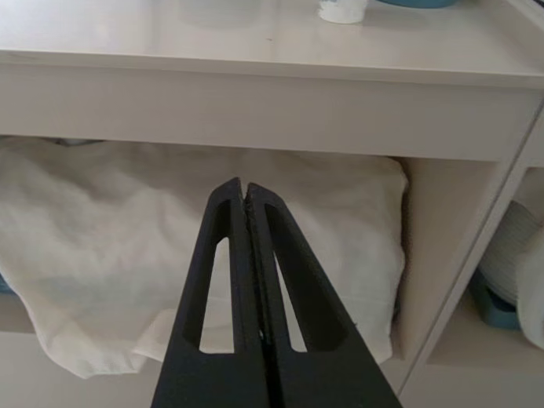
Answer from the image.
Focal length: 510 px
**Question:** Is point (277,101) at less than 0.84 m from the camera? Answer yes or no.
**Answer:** Yes.

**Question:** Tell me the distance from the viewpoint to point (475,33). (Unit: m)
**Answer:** About 0.614 m.

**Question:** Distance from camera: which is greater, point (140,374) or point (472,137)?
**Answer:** Point (140,374), by depth.

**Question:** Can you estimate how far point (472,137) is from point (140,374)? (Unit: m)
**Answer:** Roughly 0.639 m.

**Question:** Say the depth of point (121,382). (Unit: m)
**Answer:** It's about 0.882 m away.

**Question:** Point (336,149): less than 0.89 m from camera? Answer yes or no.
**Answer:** Yes.

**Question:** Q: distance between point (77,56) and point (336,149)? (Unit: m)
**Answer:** approx 0.292 m

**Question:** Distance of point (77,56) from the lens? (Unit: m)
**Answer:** Estimated at 0.495 m.

